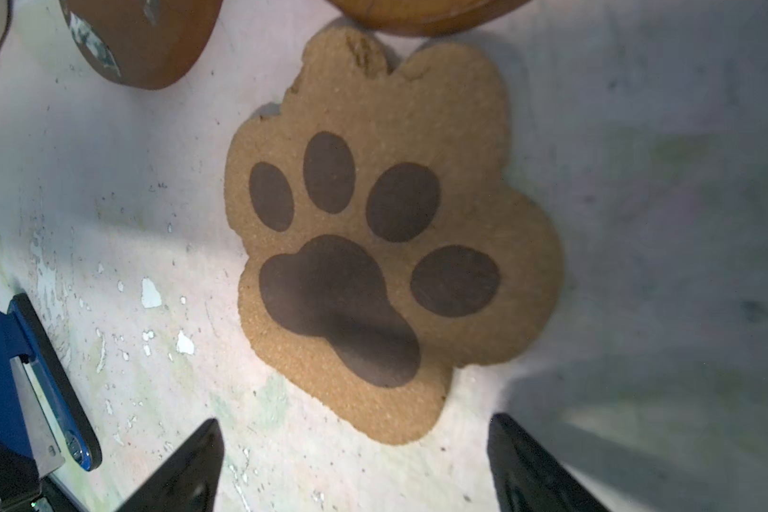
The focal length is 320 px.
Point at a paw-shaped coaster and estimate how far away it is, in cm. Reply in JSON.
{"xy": [381, 228], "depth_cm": 10.2}
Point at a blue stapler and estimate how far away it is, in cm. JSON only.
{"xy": [23, 379], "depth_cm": 26.1}
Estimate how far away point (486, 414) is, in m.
0.101
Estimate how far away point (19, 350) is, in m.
0.268
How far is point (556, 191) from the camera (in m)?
0.082
